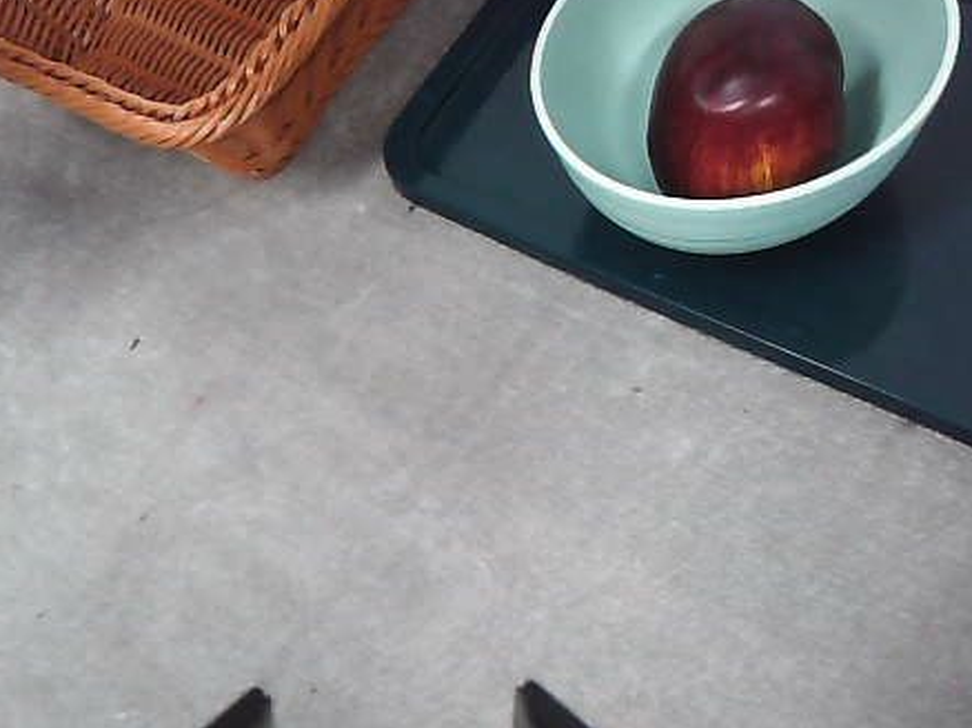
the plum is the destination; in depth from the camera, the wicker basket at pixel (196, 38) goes closer
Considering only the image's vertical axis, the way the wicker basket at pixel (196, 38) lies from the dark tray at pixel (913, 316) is up.
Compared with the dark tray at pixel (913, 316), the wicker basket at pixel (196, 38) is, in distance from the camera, farther.
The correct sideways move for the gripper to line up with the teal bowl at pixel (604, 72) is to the right.
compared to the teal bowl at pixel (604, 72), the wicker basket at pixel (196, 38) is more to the left in this shot.
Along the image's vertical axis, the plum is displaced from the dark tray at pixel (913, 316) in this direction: up.
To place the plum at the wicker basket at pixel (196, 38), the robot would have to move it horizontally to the left in the image.
